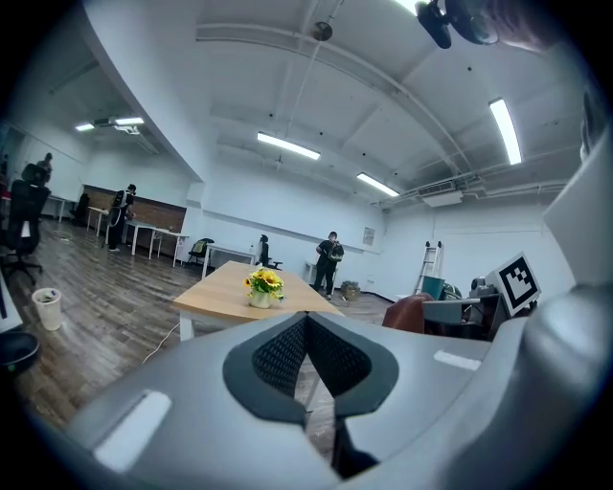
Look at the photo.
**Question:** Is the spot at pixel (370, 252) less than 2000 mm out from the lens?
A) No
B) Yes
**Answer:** A

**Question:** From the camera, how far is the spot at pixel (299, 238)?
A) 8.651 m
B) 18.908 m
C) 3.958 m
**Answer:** C

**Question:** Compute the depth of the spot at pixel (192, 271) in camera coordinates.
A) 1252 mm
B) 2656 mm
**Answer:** B

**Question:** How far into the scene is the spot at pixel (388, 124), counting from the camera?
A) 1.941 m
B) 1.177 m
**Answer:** A

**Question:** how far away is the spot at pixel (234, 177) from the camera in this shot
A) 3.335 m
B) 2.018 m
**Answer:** A

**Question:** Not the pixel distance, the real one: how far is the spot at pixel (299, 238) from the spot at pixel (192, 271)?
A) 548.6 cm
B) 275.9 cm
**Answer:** B

